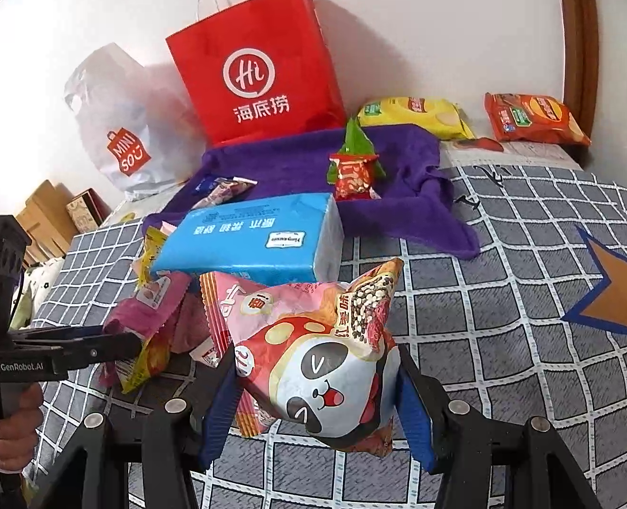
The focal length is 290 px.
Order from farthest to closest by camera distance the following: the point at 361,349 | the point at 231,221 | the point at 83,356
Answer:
the point at 231,221, the point at 83,356, the point at 361,349

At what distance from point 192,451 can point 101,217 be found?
3.240ft

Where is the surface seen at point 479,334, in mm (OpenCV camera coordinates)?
(114, 53, 173)

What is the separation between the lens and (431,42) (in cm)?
37.2

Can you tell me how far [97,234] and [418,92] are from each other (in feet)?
2.08

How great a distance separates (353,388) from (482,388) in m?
0.12

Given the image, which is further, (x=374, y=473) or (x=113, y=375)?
(x=113, y=375)

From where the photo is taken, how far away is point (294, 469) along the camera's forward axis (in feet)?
0.44

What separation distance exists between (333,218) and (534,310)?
6.81 inches

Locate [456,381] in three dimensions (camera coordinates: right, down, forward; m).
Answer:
(0.089, 0.078, 0.154)

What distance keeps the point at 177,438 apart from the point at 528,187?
14.69 inches

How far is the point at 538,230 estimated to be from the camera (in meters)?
0.22

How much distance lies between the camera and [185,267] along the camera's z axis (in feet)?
0.71

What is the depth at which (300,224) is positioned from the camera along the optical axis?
0.693ft

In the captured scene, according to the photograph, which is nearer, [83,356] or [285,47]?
[83,356]

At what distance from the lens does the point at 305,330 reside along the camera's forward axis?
0.10 meters

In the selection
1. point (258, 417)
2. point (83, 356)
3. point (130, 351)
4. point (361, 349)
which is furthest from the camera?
point (130, 351)

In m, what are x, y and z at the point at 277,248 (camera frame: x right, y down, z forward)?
(-0.025, -0.004, 0.200)

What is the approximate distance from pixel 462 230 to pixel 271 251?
0.519 ft

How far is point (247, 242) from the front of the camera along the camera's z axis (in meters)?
0.21

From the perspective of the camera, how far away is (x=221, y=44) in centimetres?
34.1

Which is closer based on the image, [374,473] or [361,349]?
[361,349]

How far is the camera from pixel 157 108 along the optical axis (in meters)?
0.41
